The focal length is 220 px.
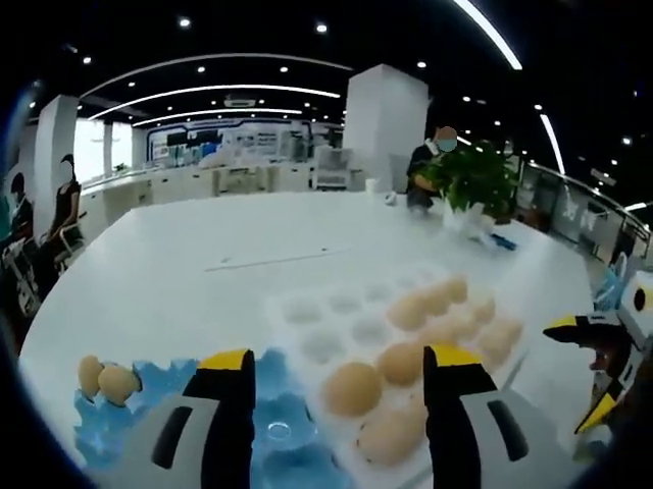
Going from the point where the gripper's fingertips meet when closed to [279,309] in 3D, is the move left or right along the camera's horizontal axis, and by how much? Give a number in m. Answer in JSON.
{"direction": "left", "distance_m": 0.058}

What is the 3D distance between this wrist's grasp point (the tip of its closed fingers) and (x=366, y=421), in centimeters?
7.9

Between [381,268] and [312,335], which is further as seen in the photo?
[381,268]

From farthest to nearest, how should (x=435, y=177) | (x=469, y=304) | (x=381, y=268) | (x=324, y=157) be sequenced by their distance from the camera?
(x=324, y=157)
(x=435, y=177)
(x=381, y=268)
(x=469, y=304)

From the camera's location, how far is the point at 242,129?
4.936 metres

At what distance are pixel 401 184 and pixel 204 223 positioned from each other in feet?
4.855

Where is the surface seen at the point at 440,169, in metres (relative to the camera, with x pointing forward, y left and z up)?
(0.651, -0.369, 0.278)

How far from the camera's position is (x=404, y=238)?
1.862 ft

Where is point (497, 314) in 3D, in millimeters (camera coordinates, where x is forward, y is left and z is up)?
(230, -229, -91)

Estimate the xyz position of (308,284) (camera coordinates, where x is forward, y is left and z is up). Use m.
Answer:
(0.337, 0.040, -0.055)

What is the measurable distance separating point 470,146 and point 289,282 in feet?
2.158

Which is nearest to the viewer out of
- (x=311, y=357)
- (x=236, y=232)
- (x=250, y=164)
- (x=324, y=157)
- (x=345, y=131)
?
(x=311, y=357)

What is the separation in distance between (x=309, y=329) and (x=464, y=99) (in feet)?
16.171

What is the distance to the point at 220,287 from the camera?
0.298m

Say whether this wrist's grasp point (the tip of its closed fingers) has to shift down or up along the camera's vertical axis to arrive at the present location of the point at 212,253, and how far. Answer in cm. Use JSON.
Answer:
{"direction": "up", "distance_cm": 4.3}

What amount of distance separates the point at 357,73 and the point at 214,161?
9.856 feet

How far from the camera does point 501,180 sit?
1.644ft

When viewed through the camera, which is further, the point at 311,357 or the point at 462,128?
the point at 462,128

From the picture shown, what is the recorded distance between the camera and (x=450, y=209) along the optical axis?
667mm

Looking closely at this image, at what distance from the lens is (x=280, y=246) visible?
0.453m

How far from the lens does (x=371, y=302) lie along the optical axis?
259 mm

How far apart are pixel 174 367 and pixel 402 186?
1.740 metres

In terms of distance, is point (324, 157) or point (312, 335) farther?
point (324, 157)

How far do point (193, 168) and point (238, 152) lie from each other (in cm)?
100.9

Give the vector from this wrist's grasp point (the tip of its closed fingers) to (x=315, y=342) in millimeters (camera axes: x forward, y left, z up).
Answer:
(68, 15, -38)

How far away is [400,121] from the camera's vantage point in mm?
2920

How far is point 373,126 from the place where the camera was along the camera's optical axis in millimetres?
2914
